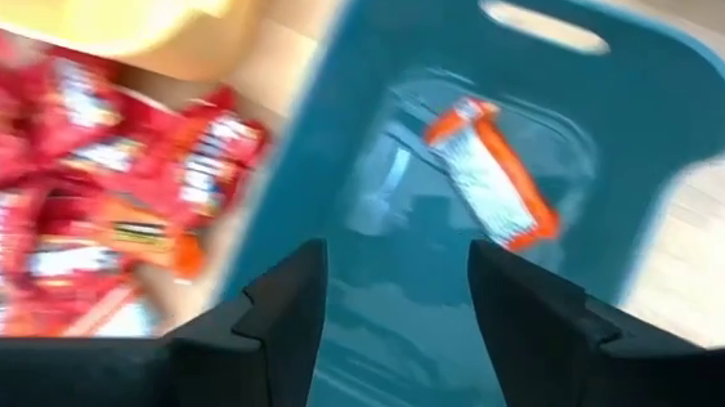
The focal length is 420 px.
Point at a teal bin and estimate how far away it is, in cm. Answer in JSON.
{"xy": [668, 101], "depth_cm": 15.7}
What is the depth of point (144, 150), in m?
0.237
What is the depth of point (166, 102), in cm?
24.8
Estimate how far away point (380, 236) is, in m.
0.224
